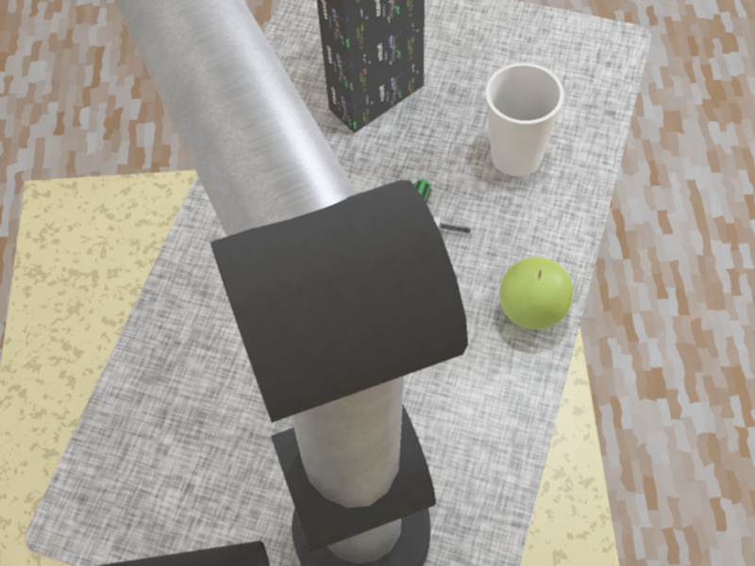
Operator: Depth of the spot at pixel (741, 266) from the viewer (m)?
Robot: roughly 1.655 meters
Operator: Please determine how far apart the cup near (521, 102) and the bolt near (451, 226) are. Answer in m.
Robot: roughly 0.134 meters
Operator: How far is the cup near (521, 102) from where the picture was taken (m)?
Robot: roughly 0.996 meters
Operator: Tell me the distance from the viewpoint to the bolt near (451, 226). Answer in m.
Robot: roughly 0.978 meters
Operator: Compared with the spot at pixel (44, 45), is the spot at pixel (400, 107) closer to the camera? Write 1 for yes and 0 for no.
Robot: 1
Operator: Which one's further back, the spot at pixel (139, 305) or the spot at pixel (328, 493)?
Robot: the spot at pixel (139, 305)
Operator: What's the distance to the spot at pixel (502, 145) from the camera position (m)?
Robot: roughly 0.974 meters
